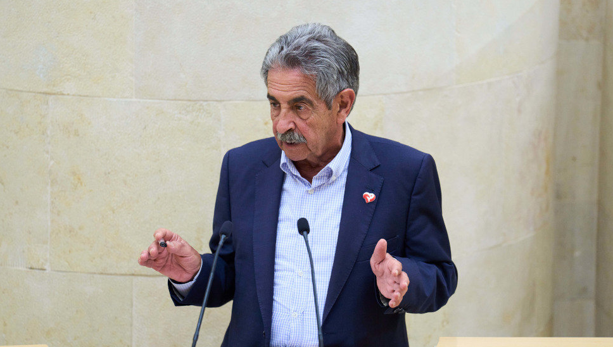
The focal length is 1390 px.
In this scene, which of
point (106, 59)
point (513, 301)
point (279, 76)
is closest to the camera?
point (279, 76)

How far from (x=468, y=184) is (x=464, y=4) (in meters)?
1.15

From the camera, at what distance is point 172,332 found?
790 centimetres

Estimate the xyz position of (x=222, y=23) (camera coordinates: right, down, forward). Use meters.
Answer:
(-0.44, -0.79, 7.32)

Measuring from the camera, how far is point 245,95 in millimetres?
7499

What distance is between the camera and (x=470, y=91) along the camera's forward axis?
327 inches

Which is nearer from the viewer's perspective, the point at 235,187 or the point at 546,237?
the point at 235,187

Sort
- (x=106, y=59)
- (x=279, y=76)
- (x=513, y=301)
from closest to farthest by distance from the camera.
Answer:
(x=279, y=76)
(x=106, y=59)
(x=513, y=301)

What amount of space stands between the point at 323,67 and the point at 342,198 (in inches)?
21.5

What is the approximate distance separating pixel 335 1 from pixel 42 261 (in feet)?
7.16

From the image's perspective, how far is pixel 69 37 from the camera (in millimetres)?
7283

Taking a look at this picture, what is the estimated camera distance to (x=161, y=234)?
4.39 metres

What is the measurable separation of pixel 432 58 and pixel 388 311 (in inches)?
141

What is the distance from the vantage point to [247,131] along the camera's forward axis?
7.56 meters

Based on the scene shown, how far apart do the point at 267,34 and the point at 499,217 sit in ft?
7.67

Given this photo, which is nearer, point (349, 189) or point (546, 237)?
point (349, 189)

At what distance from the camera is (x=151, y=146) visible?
7.48 meters

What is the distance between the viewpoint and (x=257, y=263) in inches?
195

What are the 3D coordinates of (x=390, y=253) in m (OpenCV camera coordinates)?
(0.30, 0.29, 4.97)

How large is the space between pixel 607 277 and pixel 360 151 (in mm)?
5257

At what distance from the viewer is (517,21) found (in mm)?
8620

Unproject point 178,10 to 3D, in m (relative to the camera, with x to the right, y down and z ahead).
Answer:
(-0.67, -0.85, 7.25)

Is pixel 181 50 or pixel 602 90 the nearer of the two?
pixel 181 50
